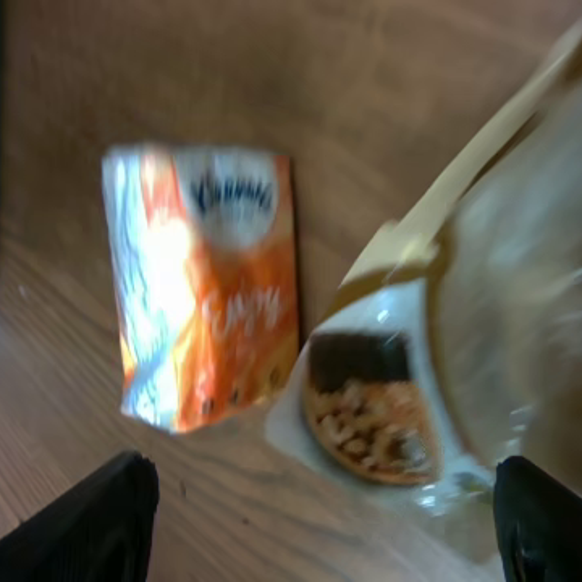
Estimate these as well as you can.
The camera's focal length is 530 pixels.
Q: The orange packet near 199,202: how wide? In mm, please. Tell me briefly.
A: The orange packet near 199,202 is approximately 50 millimetres in width.
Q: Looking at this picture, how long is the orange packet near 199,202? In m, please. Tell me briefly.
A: Tip to tip, the orange packet near 199,202 measures about 0.073 metres.
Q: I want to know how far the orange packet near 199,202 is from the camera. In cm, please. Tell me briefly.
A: The distance between the lens and the orange packet near 199,202 is 13.2 centimetres.
